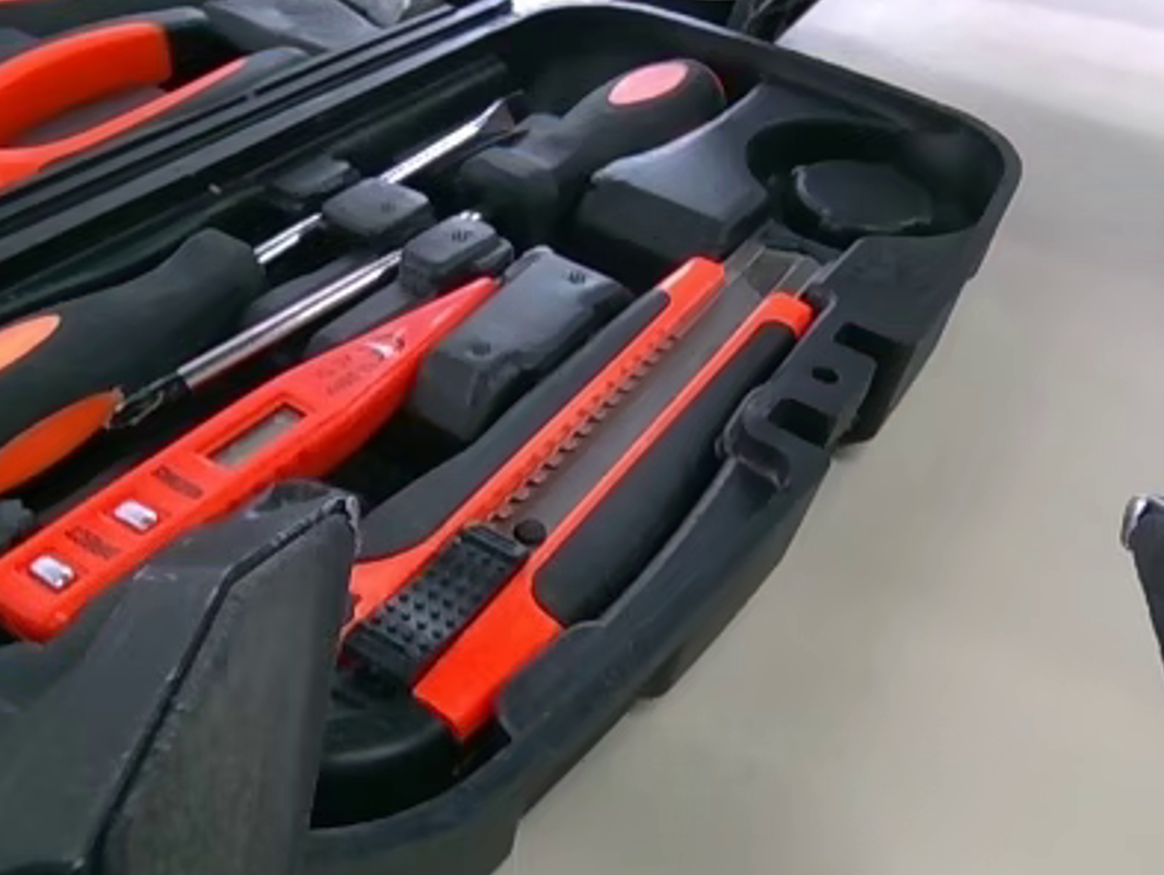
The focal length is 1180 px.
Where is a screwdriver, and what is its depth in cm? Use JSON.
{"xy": [7, 403], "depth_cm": 18.4}
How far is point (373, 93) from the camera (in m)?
0.271
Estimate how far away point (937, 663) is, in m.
0.198
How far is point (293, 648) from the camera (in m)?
0.087
